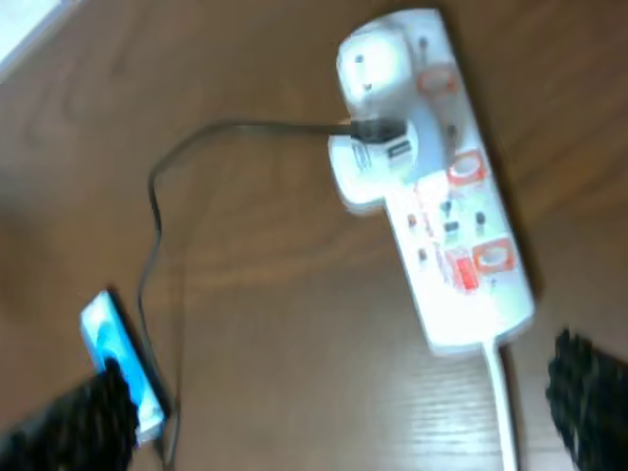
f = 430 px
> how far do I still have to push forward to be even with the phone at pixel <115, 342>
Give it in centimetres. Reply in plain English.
Along the tool axis, the phone at pixel <115, 342> sits beyond the tool tip by 30 centimetres.
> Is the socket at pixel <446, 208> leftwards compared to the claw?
no
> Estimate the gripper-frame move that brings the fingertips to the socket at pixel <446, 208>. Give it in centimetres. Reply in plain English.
Using the gripper's own axes, the move from the fingertips to the socket at pixel <446, 208> is 7 centimetres right, 2 centimetres down and 17 centimetres forward.
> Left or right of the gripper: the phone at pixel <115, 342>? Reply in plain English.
Measured against the claw, the phone at pixel <115, 342> lies left.
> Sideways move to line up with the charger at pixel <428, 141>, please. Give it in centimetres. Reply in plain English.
Seen from the wrist camera, the charger at pixel <428, 141> is offset from the fingertips by 5 centimetres right.
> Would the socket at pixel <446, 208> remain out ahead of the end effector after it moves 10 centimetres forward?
yes
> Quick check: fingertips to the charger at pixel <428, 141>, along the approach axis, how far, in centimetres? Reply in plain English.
The approach depth from the fingertips to the charger at pixel <428, 141> is about 15 centimetres.
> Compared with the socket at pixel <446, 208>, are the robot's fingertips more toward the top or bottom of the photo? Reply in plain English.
The robot's fingertips are nearer the bottom of the photo than the socket at pixel <446, 208>.
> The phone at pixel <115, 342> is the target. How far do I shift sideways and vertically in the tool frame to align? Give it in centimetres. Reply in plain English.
To line the gripper up with the phone at pixel <115, 342> in its own frame, it should move 23 centimetres left and 23 centimetres down.
